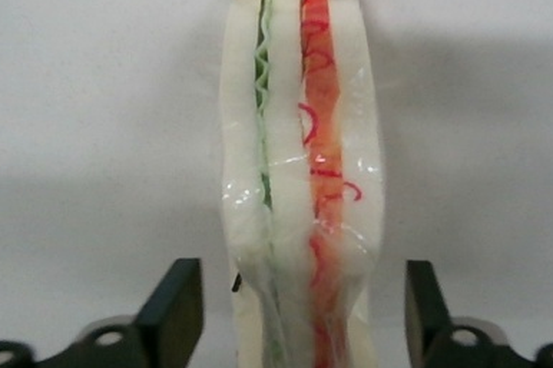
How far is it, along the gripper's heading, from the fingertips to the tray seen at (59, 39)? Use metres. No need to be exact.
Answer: 0.06 metres
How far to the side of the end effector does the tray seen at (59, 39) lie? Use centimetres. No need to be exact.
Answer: 10 centimetres left
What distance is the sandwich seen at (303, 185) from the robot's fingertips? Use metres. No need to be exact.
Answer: 0.03 metres
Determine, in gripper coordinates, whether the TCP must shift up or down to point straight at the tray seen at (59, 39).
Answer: up
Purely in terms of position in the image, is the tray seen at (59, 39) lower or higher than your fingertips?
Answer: higher
